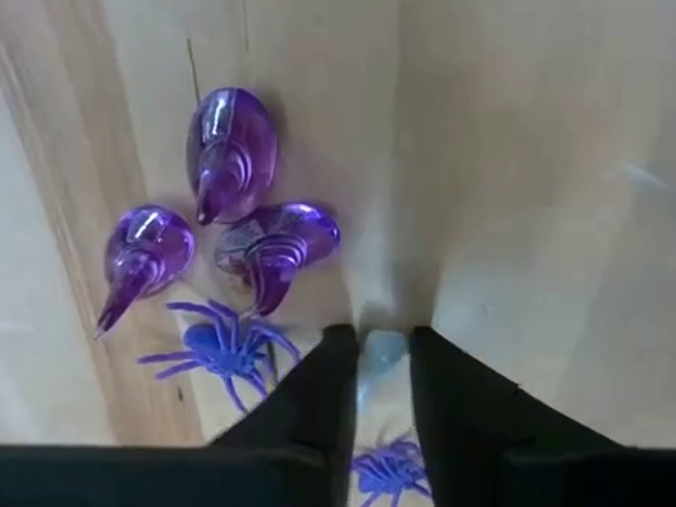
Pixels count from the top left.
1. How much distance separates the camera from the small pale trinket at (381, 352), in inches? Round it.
I'd say 4 inches.
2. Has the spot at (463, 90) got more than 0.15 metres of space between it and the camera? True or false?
False.
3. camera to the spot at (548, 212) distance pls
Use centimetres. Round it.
About 8 centimetres from the camera.
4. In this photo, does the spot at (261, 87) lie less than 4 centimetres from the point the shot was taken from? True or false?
False.
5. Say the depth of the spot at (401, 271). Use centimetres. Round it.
Somewhere near 9 centimetres.
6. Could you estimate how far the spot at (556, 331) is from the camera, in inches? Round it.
I'd estimate 4 inches.
